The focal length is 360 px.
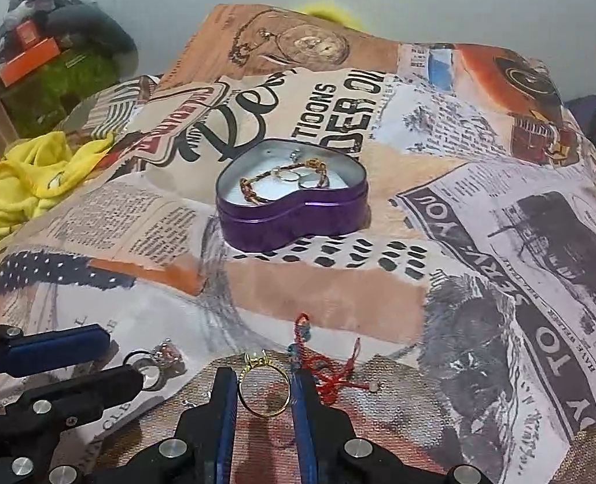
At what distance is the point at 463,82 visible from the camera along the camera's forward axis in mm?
552

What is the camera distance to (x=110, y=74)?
4.876ft

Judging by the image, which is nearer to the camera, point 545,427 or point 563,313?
point 545,427

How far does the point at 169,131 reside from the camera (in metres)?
0.348

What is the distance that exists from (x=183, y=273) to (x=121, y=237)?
0.055 metres

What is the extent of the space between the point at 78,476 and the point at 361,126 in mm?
331

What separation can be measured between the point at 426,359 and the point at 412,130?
23.4 centimetres

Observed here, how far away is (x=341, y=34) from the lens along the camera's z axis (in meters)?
0.601

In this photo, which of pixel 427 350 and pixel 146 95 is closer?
pixel 427 350

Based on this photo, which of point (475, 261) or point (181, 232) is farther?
point (181, 232)

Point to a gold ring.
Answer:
[263,387]

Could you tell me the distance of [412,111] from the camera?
337 mm

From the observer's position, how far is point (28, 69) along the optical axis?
1050 millimetres

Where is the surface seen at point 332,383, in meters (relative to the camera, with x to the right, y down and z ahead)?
(0.017, 0.064, 0.154)

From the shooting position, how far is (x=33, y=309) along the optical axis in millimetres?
185

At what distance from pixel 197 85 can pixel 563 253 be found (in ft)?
1.848

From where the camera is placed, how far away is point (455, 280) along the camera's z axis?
0.600 feet

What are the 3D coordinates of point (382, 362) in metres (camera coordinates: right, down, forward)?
(0.041, 0.056, 0.160)
